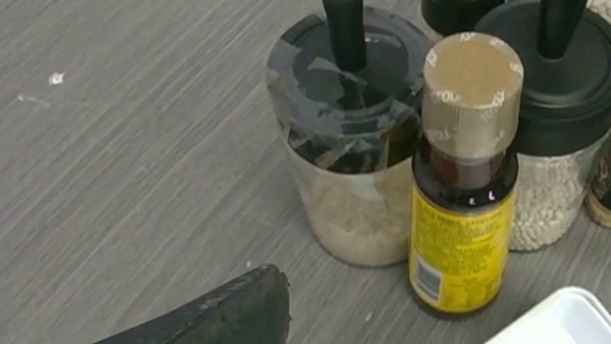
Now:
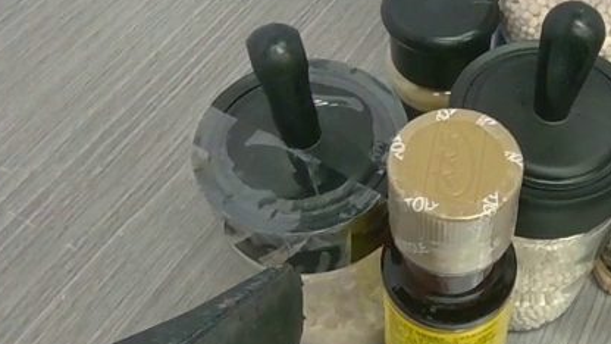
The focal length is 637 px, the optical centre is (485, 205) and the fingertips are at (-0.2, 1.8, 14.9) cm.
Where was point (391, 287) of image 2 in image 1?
[420, 182]
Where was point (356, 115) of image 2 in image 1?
[394, 50]
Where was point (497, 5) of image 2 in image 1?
out of view
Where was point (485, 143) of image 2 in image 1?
[496, 56]
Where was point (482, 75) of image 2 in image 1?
[497, 22]
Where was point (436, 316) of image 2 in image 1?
[454, 201]
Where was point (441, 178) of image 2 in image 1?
[463, 79]
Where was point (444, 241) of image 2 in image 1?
[463, 128]
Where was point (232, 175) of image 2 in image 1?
[297, 91]
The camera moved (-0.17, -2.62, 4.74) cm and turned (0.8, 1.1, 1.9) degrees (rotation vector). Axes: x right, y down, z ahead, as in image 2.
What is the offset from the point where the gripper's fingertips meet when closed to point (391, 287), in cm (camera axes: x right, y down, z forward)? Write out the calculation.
Same point in image 1: (420, 182)
Lens distortion: small
With the camera's turn undone = (420, 182) rotated by (-0.8, -1.1, -1.9) degrees = (407, 193)
Disparity in y = 193 - 287 = -94 px
Pixels from centre = 193 - 205 = -12 px
Depth = (focal length × move down - pixels from centre × move ahead) / disparity = (637 × (-2.62) - (-12) × 4.74) / (-94) = (-1668.94 - (-56.88)) / (-94) = -1612.06 / (-94) = 17.1 cm
Right of the camera = (x - centre x) × depth / focal length = (391 - 485) × 17.1 / 637 = -2.5 cm
Down from the camera = (y - centre y) × depth / focal length = (287 - 205) × 17.1 / 637 = 2.2 cm
Offset = (right, down, depth) - fingertips = (-2.5, 2.2, 17.1) - (-0.2, 1.8, 14.9) = (-2.3, 0.4, 2.2) cm
Between the fingers? no
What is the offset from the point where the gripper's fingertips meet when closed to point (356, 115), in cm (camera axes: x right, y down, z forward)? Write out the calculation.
Same point in image 1: (394, 50)
Lens distortion: small
With the camera's turn undone = (394, 50) rotated by (-0.8, -1.1, -1.9) degrees = (377, 62)
Disparity in y = 62 - 115 = -53 px
Pixels from centre = 62 - 205 = -143 px
Depth = (focal length × move down - pixels from centre × move ahead) / disparity = (637 × (-2.62) - (-143) × 4.74) / (-53) = (-1668.94 - (-677.82)) / (-53) = -991.12 / (-53) = 18.7 cm
Right of the camera = (x - centre x) × depth / focal length = (356 - 485) × 18.7 / 637 = -3.8 cm
Down from the camera = (y - centre y) × depth / focal length = (115 - 205) × 18.7 / 637 = -2.6 cm
Offset = (right, down, depth) - fingertips = (-3.8, -2.6, 18.7) - (-0.2, 1.8, 14.9) = (-3.6, -4.4, 3.8) cm
Between the fingers? no
